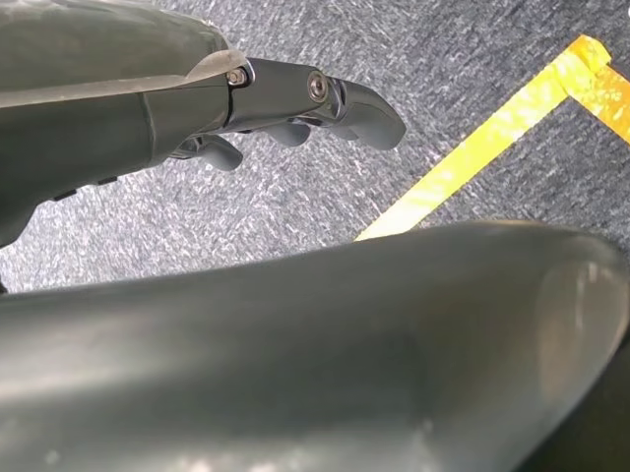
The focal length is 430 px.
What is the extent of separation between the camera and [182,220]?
2.796 feet

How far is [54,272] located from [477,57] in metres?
1.168

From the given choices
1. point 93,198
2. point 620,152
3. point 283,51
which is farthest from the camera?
point 93,198

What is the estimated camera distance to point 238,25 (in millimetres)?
715

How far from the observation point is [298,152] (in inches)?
27.18

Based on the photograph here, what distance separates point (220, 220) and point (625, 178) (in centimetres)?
60.6

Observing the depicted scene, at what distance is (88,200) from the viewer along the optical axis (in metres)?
1.018

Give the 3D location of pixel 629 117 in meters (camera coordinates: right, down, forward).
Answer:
(0.331, -0.125, 0.471)

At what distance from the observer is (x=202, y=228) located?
32.54 inches

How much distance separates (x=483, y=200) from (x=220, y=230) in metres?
0.466

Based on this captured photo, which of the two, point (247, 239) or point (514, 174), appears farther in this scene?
point (247, 239)

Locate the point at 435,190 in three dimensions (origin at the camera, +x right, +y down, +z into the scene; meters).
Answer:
(0.161, -0.061, 0.586)

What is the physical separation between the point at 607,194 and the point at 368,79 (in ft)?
1.072

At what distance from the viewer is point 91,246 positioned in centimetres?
103.5

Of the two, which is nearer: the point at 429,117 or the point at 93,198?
the point at 429,117

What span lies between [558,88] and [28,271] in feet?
4.593

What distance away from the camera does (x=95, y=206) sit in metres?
1.004

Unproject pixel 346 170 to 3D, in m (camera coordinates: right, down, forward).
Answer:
(0.046, -0.099, 0.653)

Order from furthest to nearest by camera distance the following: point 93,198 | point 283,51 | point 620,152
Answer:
point 93,198 > point 283,51 > point 620,152

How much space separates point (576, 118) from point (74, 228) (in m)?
1.092

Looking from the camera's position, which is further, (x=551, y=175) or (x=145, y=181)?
(x=145, y=181)

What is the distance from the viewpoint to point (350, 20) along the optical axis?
0.614 meters

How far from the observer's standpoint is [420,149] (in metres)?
0.590
